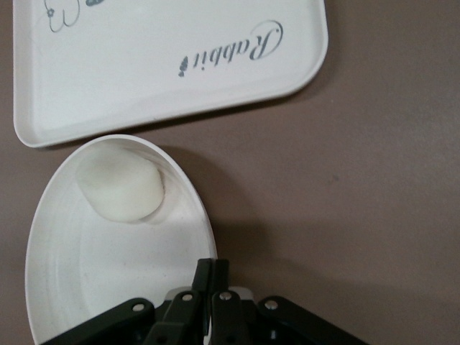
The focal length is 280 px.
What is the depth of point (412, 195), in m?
0.163
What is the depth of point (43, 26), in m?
0.288
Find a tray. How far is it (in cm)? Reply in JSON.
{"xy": [164, 65], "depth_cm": 22.8}
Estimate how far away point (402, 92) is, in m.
0.169
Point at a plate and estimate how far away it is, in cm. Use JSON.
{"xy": [87, 266], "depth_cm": 22.7}
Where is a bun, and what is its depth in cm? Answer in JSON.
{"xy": [120, 190], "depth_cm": 18.9}
